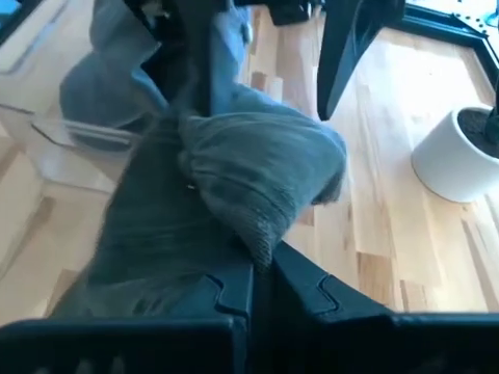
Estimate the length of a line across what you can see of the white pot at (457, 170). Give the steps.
True size ≈ 8.7 cm
Opposite edges: (438, 123), (497, 182)
Size in the image = √((497 − 438)² + (182 − 123)²) = 83 px
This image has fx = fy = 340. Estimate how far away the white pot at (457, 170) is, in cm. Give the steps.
Distance from the camera = focal length × true size / size in the image = 340 × 8.7 / 83 = 35.6 cm
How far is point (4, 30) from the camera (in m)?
0.431
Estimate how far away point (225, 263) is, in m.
0.081
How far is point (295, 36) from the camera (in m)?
0.536
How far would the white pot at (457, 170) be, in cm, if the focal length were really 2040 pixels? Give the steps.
Distance from the camera = focal length × true size / size in the image = 2040 × 8.7 / 83 = 213.8 cm
